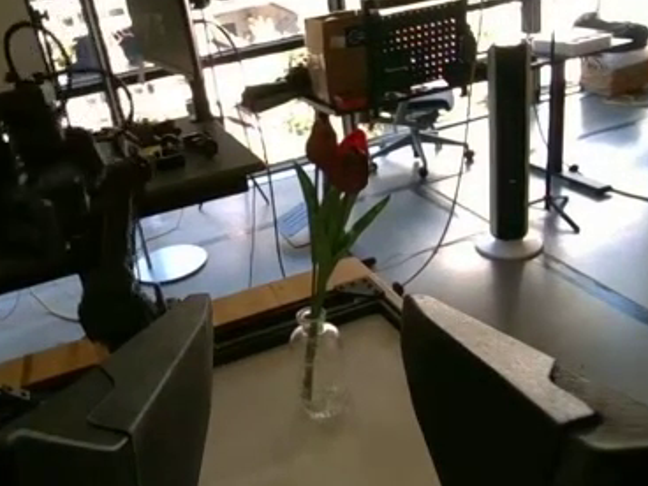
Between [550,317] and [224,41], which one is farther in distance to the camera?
[224,41]

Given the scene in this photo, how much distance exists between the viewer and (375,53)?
2.359 m

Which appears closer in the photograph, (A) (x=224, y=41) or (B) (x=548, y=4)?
(A) (x=224, y=41)

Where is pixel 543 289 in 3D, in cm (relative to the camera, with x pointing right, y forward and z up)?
(87.9, 242.5, -18.6)

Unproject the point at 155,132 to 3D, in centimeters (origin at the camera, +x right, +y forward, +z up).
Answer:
(-42.2, 138.4, 27.6)

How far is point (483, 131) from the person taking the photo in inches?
148.97

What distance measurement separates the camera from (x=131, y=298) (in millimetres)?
727

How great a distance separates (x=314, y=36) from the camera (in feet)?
8.162

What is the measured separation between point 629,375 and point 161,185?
5.296ft

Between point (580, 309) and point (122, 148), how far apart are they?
198.4cm

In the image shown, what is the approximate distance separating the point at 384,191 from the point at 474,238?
829 millimetres

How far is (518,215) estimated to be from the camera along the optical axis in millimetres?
2728

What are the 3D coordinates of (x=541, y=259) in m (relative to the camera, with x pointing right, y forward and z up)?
(0.951, 2.638, -0.070)

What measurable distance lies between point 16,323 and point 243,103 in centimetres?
152.9

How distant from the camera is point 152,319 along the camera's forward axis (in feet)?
2.472

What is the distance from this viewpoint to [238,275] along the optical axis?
2.812m

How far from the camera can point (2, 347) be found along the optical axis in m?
2.416

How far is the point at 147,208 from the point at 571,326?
5.564 ft

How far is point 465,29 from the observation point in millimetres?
2464

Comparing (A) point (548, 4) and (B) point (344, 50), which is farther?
(A) point (548, 4)

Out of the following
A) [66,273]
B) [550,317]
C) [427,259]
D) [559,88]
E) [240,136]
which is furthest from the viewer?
[559,88]

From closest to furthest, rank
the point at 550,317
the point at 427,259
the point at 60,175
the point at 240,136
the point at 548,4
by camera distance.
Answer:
the point at 60,175
the point at 240,136
the point at 550,317
the point at 427,259
the point at 548,4

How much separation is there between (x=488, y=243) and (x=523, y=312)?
1.831 feet
